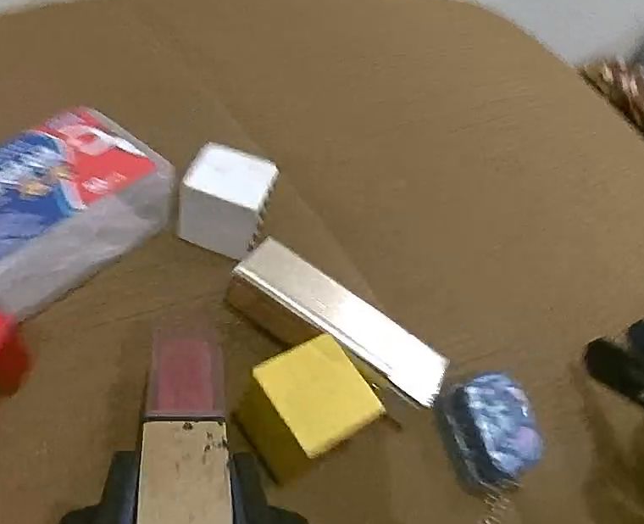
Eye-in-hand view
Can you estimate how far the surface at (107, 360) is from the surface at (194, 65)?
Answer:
~0.214 m
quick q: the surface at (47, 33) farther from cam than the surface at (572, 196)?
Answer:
No
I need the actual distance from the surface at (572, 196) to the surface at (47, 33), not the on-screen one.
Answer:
~0.388 m
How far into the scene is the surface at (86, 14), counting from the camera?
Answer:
~0.334 m
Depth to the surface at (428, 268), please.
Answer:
~0.253 m
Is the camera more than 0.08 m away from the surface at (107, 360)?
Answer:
Yes
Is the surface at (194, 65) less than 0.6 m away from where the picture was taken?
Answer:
Yes
